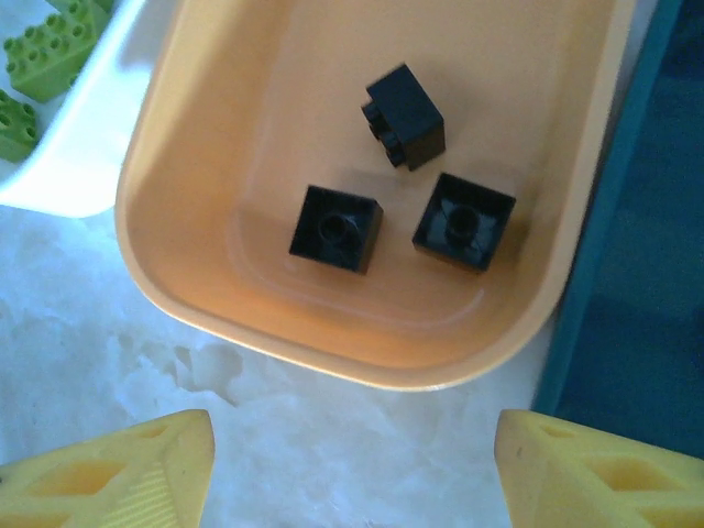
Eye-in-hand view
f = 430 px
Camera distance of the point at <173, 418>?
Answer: 3.3in
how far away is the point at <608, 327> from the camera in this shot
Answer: 6.9in
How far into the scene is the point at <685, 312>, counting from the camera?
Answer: 6.6in
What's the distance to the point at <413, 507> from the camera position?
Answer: 7.3in
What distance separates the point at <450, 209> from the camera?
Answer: 6.9in
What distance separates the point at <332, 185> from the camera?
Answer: 8.3in
